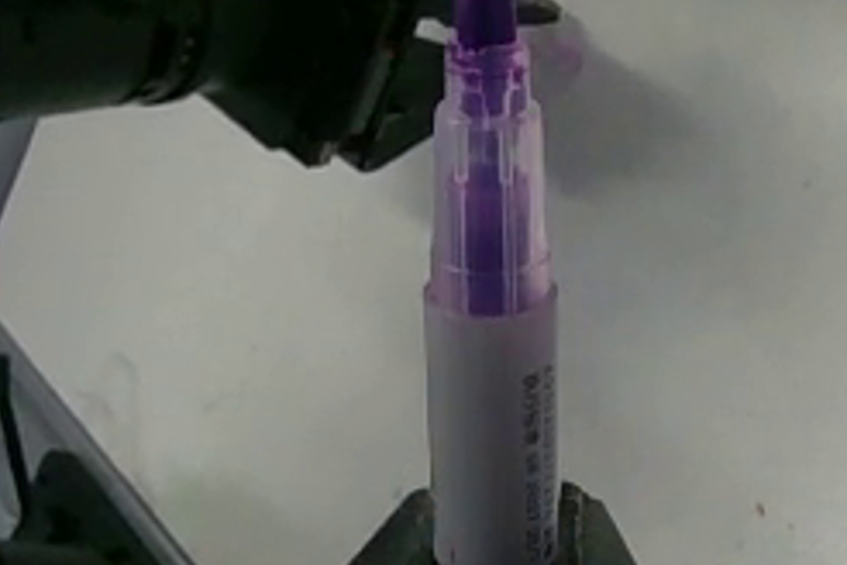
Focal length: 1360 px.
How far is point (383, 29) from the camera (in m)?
0.384
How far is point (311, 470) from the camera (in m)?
0.519
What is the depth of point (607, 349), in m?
0.427
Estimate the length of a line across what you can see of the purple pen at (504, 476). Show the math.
Physical size ≈ 1.1 cm
Opposite edges: (432, 478), (556, 475)
Size in pixels = √((556 - 432)² + (478 - 475)²) = 124 px
